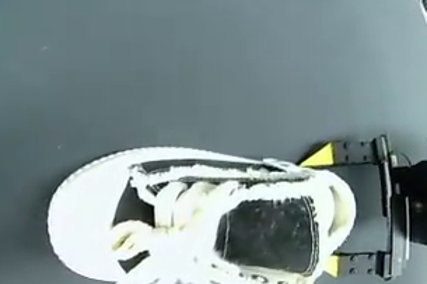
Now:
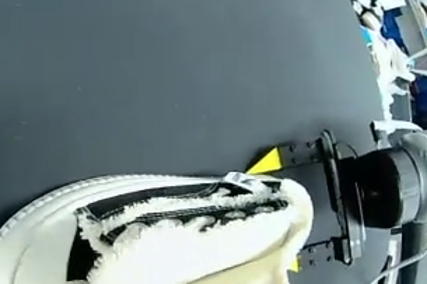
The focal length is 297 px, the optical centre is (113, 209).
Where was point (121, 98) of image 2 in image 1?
[175, 85]
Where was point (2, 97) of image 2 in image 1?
[70, 79]
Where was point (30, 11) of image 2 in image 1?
[96, 7]
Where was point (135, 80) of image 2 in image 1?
[189, 70]
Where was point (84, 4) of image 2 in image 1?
[145, 1]
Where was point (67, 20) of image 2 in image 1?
[130, 15]
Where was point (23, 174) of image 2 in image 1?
[84, 144]
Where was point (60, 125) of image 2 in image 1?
[120, 105]
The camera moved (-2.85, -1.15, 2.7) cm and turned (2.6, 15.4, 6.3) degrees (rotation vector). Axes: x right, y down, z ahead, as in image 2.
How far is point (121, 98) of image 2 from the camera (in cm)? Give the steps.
Match in image 1: (175, 85)
Lens distortion: too large to triangulate
Depth by eye ≈ 21.4 cm
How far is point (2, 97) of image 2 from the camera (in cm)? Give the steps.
Match in image 1: (70, 79)
Lens distortion: too large to triangulate
Depth by eye ≈ 18.5 cm
